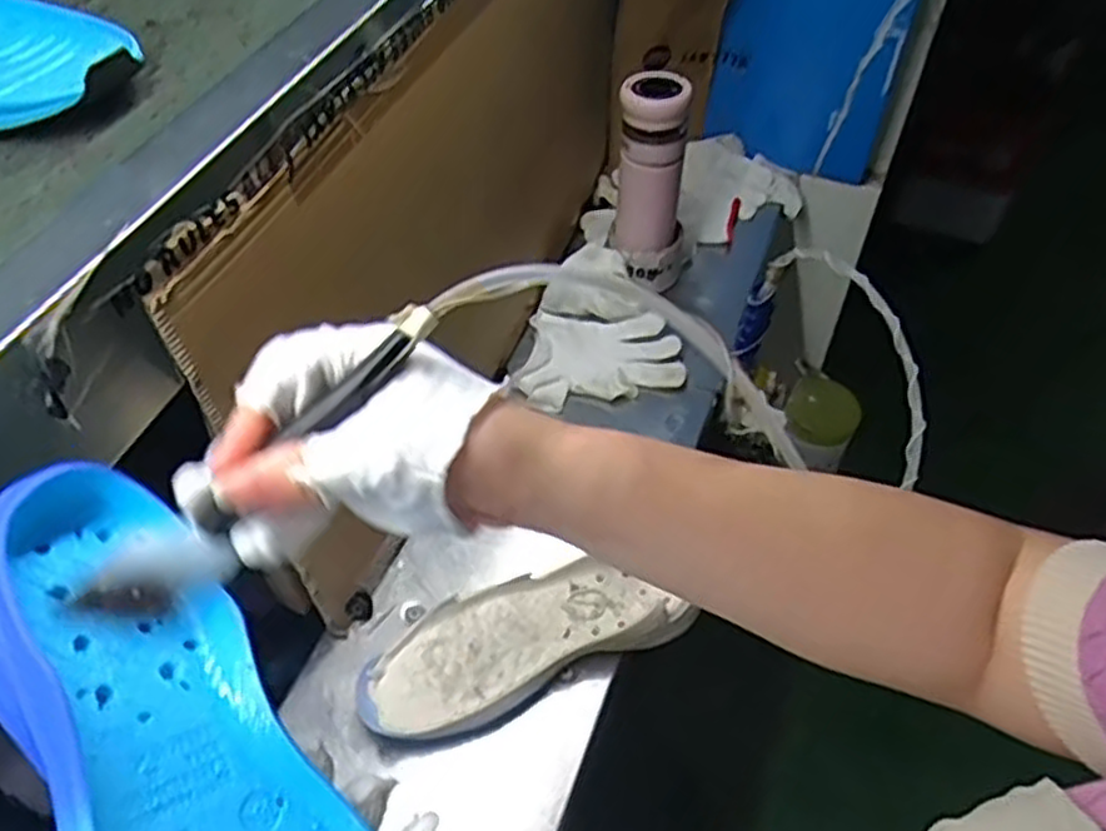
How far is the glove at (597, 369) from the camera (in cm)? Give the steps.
Endpoints: (508, 376), (685, 381)
True size: about 18.7 cm
Size in pixels = sqrt((685 - 508)^2 + (381 - 376)^2) = 177 px
Focal length: about 860 px
Distance = focal length * true size / size in pixels = 860 * 18.7 / 177 = 90.9 cm
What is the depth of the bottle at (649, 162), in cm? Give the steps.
Endpoints: (656, 70), (650, 253)
True size: about 19.3 cm
Size in pixels = sqrt((656 - 650)^2 + (253 - 70)^2) = 183 px
Distance = focal length * true size / size in pixels = 860 * 19.3 / 183 = 90.7 cm
